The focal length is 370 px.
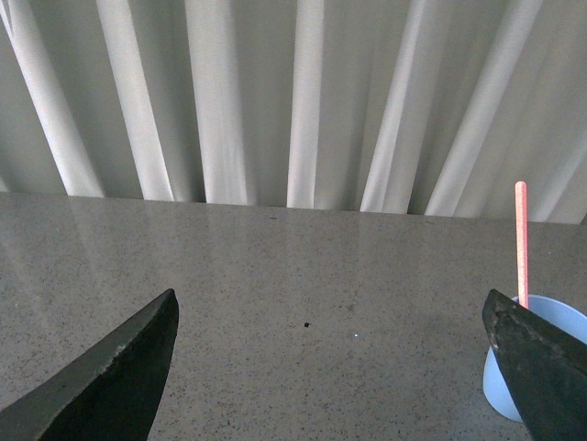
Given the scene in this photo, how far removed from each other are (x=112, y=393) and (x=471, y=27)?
0.621m

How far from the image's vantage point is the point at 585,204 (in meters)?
0.633

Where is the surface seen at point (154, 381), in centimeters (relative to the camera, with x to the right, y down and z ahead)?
(-3.3, 3.7, 8.6)

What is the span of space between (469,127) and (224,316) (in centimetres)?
45.9

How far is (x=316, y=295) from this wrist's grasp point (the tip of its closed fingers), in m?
0.387

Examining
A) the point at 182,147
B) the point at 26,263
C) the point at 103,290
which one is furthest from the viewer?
the point at 182,147

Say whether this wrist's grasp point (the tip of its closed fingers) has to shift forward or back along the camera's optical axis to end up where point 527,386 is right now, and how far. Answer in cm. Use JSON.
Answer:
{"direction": "back", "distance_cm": 1.8}

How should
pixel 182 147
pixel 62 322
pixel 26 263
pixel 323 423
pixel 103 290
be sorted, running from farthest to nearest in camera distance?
pixel 182 147 → pixel 26 263 → pixel 103 290 → pixel 62 322 → pixel 323 423

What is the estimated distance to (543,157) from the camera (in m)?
0.609

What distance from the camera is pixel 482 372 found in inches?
15.37

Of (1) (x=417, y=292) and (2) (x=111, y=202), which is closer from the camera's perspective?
(1) (x=417, y=292)

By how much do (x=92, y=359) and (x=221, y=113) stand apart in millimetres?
552

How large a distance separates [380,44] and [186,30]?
0.289m

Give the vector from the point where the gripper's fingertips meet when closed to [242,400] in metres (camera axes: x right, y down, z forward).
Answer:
(-0.058, 0.148, 0.254)

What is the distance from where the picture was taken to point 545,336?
0.079 metres

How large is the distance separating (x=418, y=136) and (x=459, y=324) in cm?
30.0

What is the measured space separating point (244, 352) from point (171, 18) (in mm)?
484

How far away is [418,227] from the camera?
63.0cm

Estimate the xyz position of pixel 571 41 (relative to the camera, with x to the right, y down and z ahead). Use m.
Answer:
(0.385, -0.255, 0.502)

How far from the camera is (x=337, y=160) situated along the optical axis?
0.637 m

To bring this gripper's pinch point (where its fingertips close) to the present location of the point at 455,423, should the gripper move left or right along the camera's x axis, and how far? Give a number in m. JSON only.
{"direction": "right", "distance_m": 0.144}

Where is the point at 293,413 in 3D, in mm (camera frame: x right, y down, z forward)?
(1, 177, 346)

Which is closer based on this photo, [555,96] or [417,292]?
[417,292]

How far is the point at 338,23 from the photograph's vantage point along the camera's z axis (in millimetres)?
503

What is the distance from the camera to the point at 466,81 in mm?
560

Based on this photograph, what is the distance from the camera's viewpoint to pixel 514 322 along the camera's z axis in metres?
0.087

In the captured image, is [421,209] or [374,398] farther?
[421,209]
